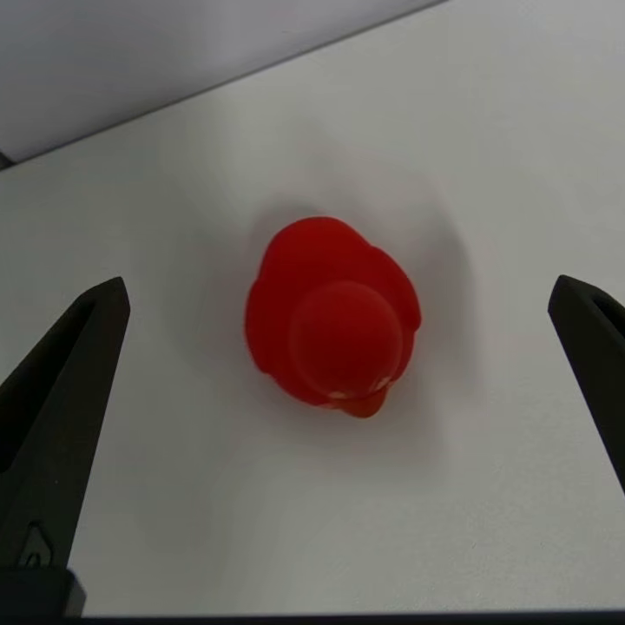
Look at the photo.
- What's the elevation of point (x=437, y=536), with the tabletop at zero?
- About 0 mm
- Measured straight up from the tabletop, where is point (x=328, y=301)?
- About 39 mm
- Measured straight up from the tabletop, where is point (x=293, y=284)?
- About 28 mm
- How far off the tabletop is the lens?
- About 171 mm
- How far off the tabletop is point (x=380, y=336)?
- About 39 mm
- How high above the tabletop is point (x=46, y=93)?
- About 24 mm
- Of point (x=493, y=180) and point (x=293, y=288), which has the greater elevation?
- Point (x=293, y=288)
